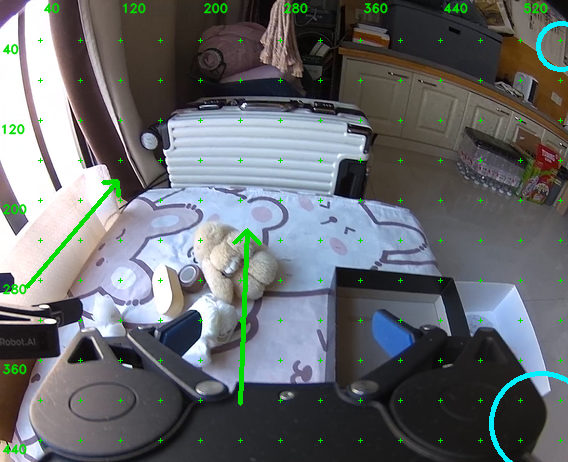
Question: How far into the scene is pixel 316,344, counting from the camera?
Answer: Around 35.0 centimetres.

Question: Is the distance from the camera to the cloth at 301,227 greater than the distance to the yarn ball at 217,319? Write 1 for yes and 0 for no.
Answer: 1

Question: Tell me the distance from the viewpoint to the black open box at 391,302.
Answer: 40.0 centimetres from the camera.

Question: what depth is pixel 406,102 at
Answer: I'd estimate 111.6 centimetres.

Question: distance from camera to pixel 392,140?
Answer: I'd say 127.5 centimetres.

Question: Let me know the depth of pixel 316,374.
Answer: Looks like 31.9 centimetres.

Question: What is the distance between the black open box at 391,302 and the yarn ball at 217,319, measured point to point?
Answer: Straight line: 26.9 centimetres.

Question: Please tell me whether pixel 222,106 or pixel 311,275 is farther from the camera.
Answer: Farther: pixel 222,106

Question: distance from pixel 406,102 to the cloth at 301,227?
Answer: Estimated: 108.2 centimetres.

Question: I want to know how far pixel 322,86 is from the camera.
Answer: Somewhere near 113.8 centimetres.

